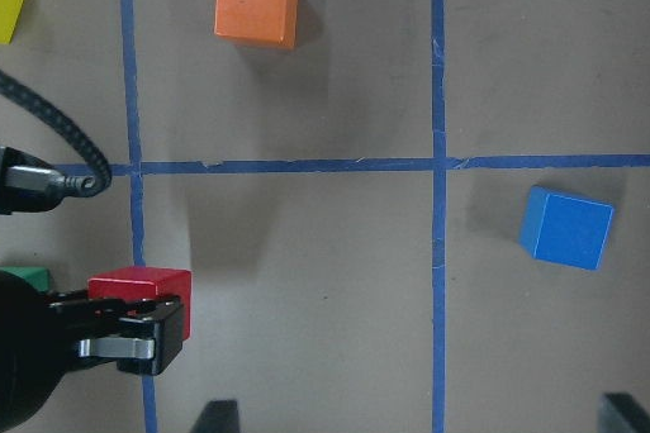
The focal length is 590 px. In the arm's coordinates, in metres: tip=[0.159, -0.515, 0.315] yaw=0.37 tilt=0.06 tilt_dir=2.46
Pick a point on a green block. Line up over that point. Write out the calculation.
Green block: at (37, 274)
Going straight down, the gripper lands at: (399, 244)
Error right in the image ≈ -0.294 m
Error up in the image ≈ -0.018 m
Image right, in the arm's axes = (cos(yaw), sin(yaw)) = (cos(0.37), sin(0.37)) = (0.932, 0.362)
Image up, in the arm's axes = (-sin(yaw), cos(yaw)) = (-0.362, 0.932)
Move = error right · image right + error up · image up = -0.294 · (0.932, 0.362) + (-0.018) · (-0.362, 0.932) = (-0.267, -0.123) m
Goal = tip + move = (0.159, -0.515) + (-0.267, -0.123) = (-0.108, -0.638) m
Distance to move = √((-0.267)² + (-0.123)²) = 0.294 m
Already lined up (within 0.02 m)? 0.294 ≥ 0.02, so no
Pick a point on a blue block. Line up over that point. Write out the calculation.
Blue block: at (564, 229)
Going straight down, the gripper lands at: (399, 244)
Error right in the image ≈ 0.118 m
Error up in the image ≈ 0.016 m
Image right, in the arm's axes = (cos(yaw), sin(yaw)) = (cos(0.37), sin(0.37)) = (0.932, 0.362)
Image up, in the arm's axes = (-sin(yaw), cos(yaw)) = (-0.362, 0.932)
Move = error right · image right + error up · image up = 0.118 · (0.932, 0.362) + 0.016 · (-0.362, 0.932) = (0.104, 0.058) m
Goal = tip + move = (0.159, -0.515) + (0.104, 0.058) = (0.263, -0.457) m
Distance to move = √(0.104² + 0.058²) = 0.119 m
Already lined up (within 0.02 m)? 0.119 ≥ 0.02, so no
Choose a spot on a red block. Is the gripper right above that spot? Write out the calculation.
Red block: at (131, 282)
Going straight down, the gripper lands at: (399, 244)
Error right in the image ≈ -0.165 m
Error up in the image ≈ -0.003 m
Image right, in the arm's axes = (cos(yaw), sin(yaw)) = (cos(0.37), sin(0.37)) = (0.932, 0.362)
Image up, in the arm's axes = (-sin(yaw), cos(yaw)) = (-0.362, 0.932)
Move = error right · image right + error up · image up = -0.165 · (0.932, 0.362) + (-0.003) · (-0.362, 0.932) = (-0.153, -0.063) m
Goal = tip + move = (0.159, -0.515) + (-0.153, -0.063) = (0.006, -0.578) m
Distance to move = √((-0.153)² + (-0.063)²) = 0.165 m
Lined up (within 0.02 m)? 0.165 ≥ 0.02, so no
